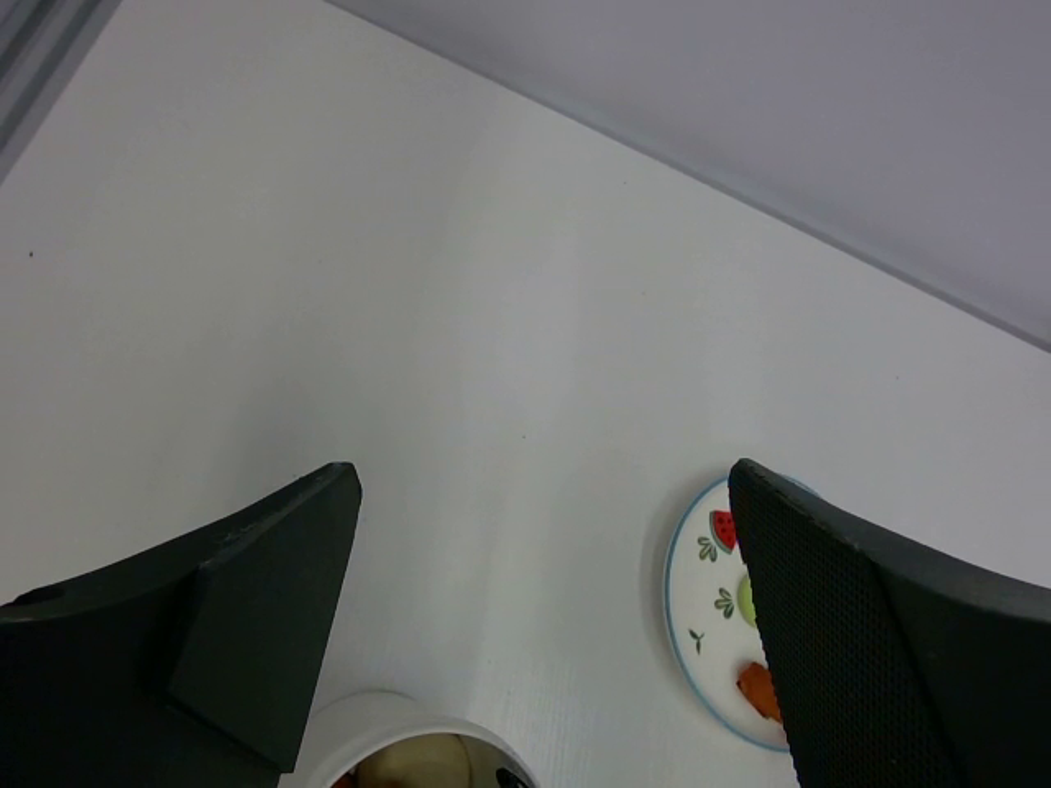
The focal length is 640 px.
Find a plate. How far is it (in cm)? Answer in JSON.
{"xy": [713, 636], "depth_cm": 47.0}
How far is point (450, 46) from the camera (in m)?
0.564
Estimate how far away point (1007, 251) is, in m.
0.670
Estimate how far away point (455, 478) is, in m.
0.440
